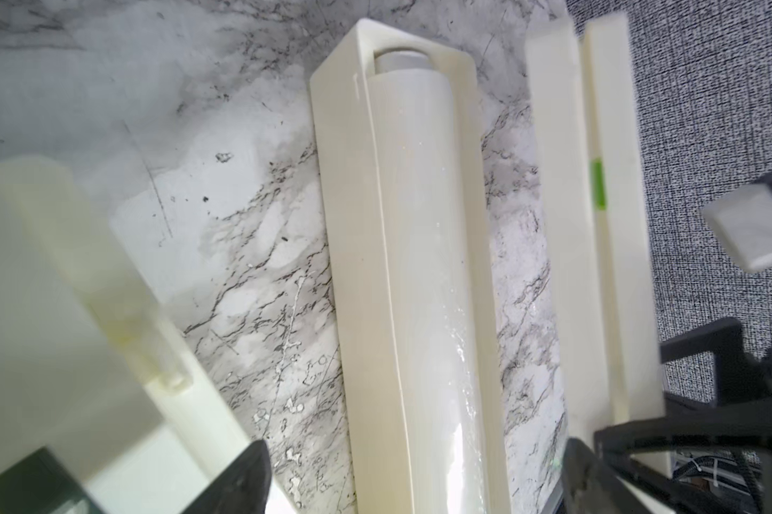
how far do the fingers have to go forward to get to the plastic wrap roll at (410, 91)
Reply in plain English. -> Still 139 mm.
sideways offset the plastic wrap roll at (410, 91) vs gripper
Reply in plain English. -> It's 1 mm right.
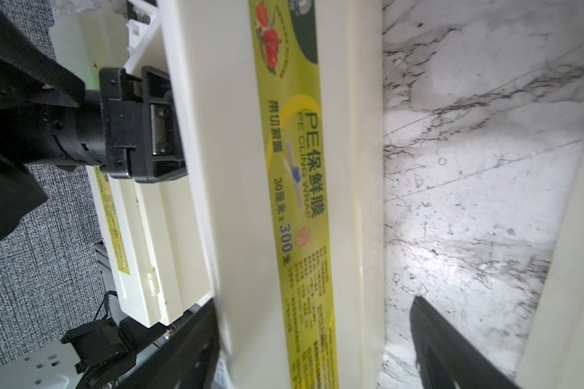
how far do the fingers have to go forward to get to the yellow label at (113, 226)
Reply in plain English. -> Still 158 mm.
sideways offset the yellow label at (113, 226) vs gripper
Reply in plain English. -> It's 249 mm left.
